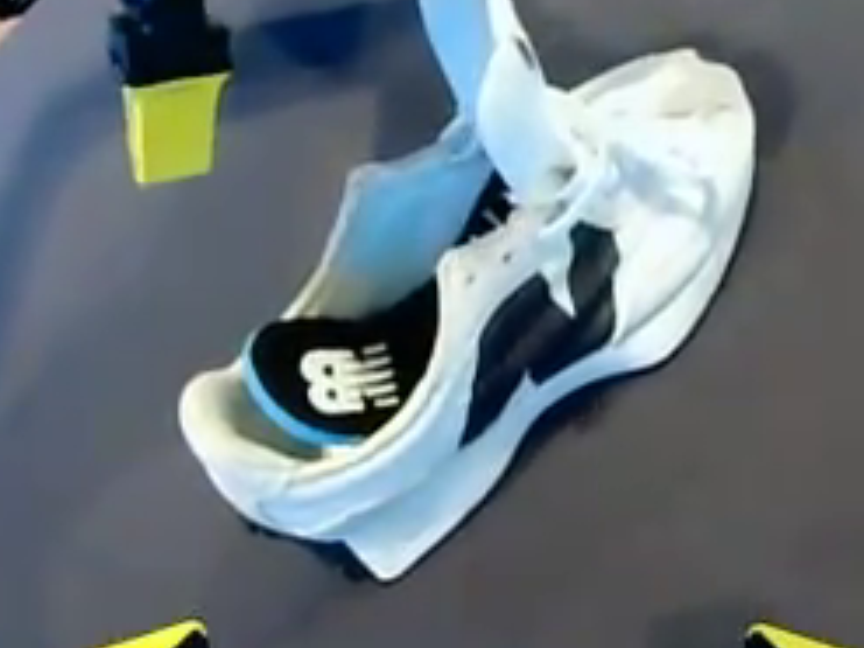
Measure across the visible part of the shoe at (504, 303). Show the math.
Physical span ~ 13.8 cm
Edges: (341, 209), (626, 374)
Span in the image = sqrt((626 - 341)**2 + (374 - 209)**2) = 329 px
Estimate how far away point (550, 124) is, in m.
0.232
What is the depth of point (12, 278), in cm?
50.0
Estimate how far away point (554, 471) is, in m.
0.318
